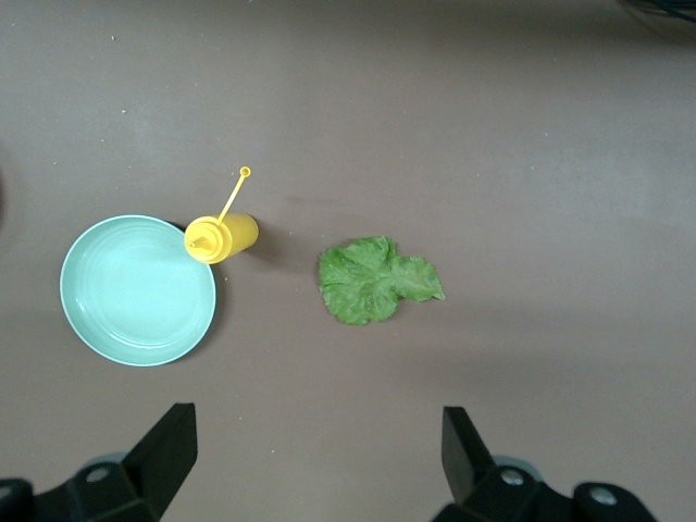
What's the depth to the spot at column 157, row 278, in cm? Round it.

55 centimetres

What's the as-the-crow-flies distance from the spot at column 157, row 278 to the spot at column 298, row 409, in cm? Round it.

26 centimetres

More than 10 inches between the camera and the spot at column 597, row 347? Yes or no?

yes

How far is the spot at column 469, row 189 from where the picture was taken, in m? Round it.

0.55 metres

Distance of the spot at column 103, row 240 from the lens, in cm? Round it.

54 centimetres

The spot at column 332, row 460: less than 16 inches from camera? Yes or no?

no

